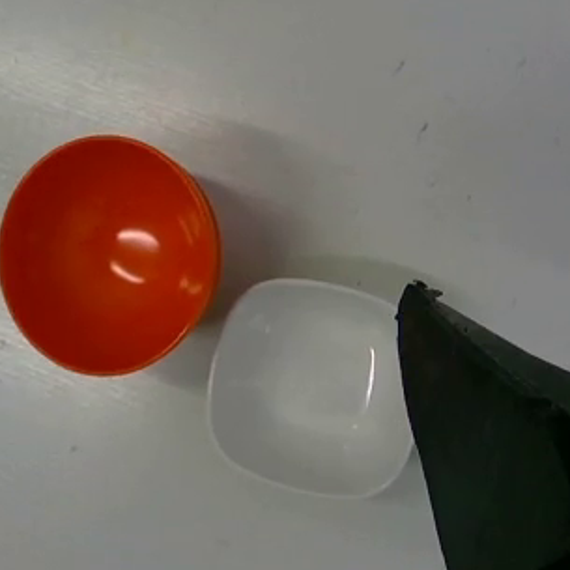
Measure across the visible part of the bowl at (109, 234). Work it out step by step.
Actual size ≈ 11.1 cm
Opposite edges: (109, 137), (109, 374)
Size in pixels = 374 − 137 = 237 px
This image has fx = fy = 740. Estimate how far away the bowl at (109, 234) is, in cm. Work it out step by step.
Depth = focal length × actual size / size in pixels = 740 × 11.1 / 237 = 34.7 cm
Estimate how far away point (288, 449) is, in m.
0.38
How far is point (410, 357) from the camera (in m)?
0.14
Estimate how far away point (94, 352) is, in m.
0.36
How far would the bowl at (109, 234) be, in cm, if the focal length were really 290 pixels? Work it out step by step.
Depth = focal length × actual size / size in pixels = 290 × 11.1 / 237 = 13.6 cm
